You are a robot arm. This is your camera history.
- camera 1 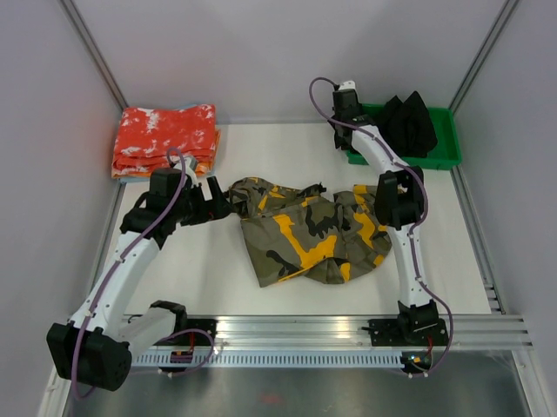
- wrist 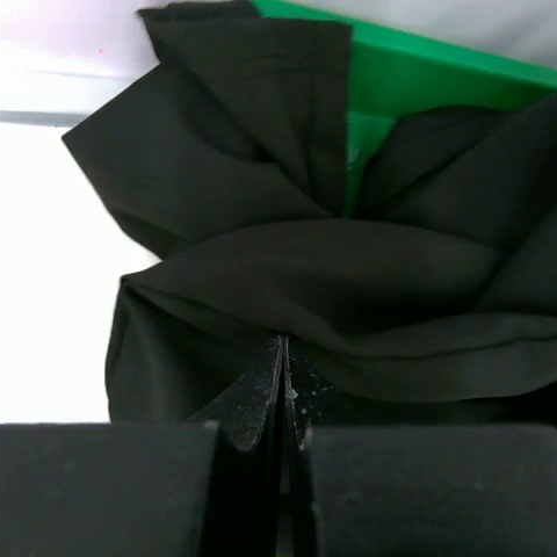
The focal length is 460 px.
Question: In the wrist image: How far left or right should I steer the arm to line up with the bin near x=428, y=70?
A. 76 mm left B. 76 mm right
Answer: B.

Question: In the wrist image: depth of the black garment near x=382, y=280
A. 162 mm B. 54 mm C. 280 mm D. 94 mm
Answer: A.

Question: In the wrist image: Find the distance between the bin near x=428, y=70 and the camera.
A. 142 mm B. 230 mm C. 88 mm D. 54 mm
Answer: B.

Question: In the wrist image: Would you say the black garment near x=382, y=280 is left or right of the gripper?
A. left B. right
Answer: B.

